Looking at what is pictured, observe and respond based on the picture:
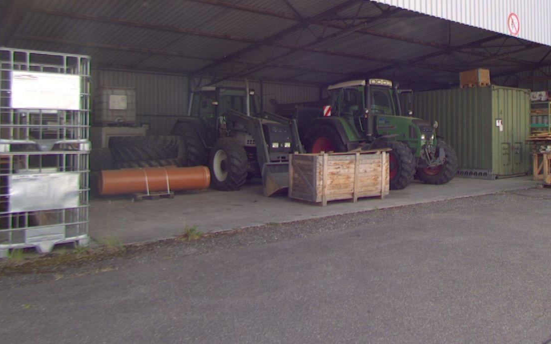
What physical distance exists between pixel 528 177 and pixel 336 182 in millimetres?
8206

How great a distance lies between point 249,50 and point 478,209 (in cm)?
1253

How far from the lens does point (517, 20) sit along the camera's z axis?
12.0 m

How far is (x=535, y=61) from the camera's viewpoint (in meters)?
23.5

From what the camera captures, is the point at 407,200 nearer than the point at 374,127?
Yes

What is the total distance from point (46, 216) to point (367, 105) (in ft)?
26.6

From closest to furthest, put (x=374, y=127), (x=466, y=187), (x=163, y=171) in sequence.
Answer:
(x=163, y=171) < (x=466, y=187) < (x=374, y=127)

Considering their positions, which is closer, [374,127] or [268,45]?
[374,127]

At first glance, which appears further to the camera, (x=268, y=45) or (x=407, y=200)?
(x=268, y=45)

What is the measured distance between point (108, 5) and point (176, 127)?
3701mm

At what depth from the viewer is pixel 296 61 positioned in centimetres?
2174

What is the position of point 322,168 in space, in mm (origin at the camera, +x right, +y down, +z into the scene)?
(925, -67, 9639)

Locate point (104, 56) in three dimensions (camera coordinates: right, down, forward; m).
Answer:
(-6.45, -4.26, 19.52)

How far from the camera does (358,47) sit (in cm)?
1959

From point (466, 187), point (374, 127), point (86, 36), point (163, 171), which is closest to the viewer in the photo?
point (163, 171)

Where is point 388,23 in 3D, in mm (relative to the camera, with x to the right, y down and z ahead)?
(3892, -4949, 16584)

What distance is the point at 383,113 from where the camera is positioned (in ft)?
45.0

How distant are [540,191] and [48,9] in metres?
13.6

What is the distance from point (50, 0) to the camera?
44.6ft

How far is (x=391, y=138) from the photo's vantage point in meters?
12.6

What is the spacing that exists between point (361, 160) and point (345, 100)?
158 inches

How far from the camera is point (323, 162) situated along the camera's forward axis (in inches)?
379

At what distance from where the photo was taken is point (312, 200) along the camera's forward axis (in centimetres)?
1003
